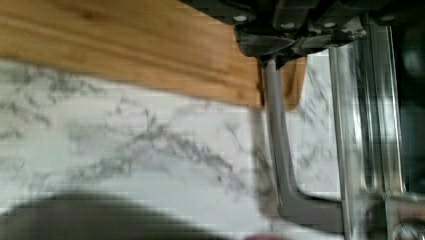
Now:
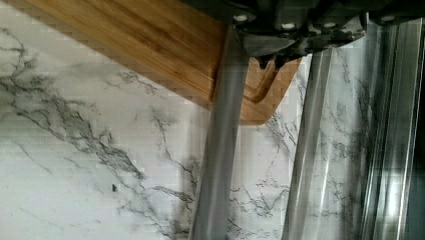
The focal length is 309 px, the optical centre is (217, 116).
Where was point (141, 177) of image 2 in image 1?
[231, 167]
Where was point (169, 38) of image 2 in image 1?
[227, 74]
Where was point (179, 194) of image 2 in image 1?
[254, 171]
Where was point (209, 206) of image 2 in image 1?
[284, 172]
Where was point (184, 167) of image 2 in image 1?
[253, 152]
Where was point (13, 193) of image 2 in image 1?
[170, 199]
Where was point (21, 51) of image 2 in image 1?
[146, 113]
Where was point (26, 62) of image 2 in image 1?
[152, 118]
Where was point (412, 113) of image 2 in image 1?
[391, 66]
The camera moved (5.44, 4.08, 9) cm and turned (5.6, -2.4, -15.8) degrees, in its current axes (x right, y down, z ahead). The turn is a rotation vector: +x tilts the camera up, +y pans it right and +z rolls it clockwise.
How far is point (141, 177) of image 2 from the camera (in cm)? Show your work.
In image 1: (231, 167)
Lens distortion: small
Corrected for the turn = (231, 167) rotated by (-5.6, 2.4, 15.8) degrees = (225, 202)
Parallax in x = 225 - 141 = 84 px
Pixels from centre = 225 - 217 = 8 px
Depth = (focal length * move right - pixels from centre * move ahead) / parallax = (309 * 5.44 - 8 * 9) / 84 = (1680.96 - 72) / 84 = 1608.96 / 84 = 19.2 cm
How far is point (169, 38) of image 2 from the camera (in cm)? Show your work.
In image 1: (227, 74)
Lens distortion: small
Corrected for the turn = (227, 74) rotated by (-5.6, 2.4, 15.8) degrees = (247, 110)
Parallax in x = 247 - 169 = 78 px
Pixels from centre = 247 - 217 = 30 px
Depth = (focal length * move right - pixels from centre * move ahead) / parallax = (309 * 5.44 - 30 * 9) / 78 = (1680.96 - 270) / 78 = 1410.96 / 78 = 18.1 cm
